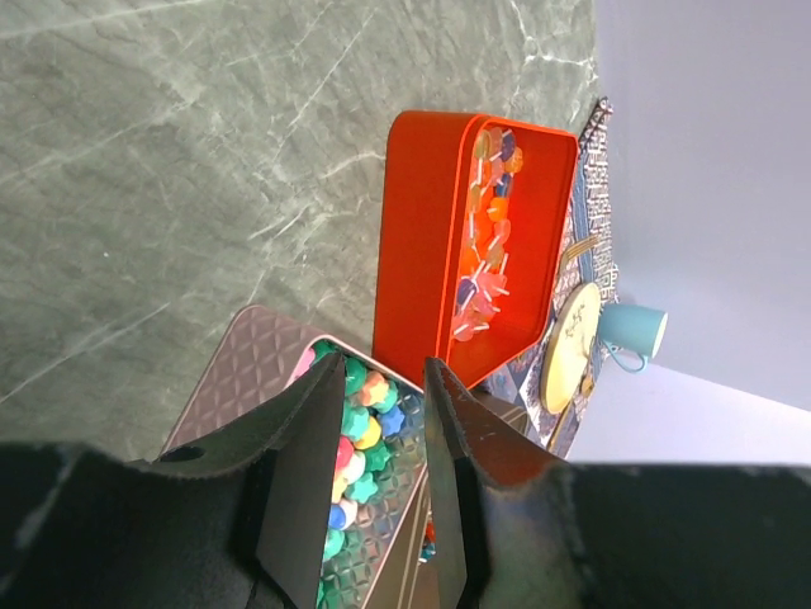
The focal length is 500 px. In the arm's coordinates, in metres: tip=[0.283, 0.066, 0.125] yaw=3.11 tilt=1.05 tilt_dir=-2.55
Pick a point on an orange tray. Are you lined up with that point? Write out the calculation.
Orange tray: pixel (428, 155)
Going straight down, the gripper lands at: (169, 291)
Error right in the picture: about 0.144 m
Error up in the picture: about 0.052 m
Picture right, in the arm's axes = (cos(yaw), sin(yaw)) = (cos(3.11), sin(3.11)) = (-1.000, 0.032)
Picture up, in the arm's axes = (-sin(yaw), cos(yaw)) = (-0.032, -1.000)
Move = error right * picture right + error up * picture up = 0.144 * (-1.000, 0.032) + 0.052 * (-0.032, -1.000) = (-0.146, -0.047) m
Target = tip + move = (0.283, 0.066) + (-0.146, -0.047) = (0.137, 0.019) m
Length of the move = sqrt((-0.146)^2 + (-0.047)^2) = 0.153 m
Lined up (within 0.02 m)? 0.153 >= 0.02, so no
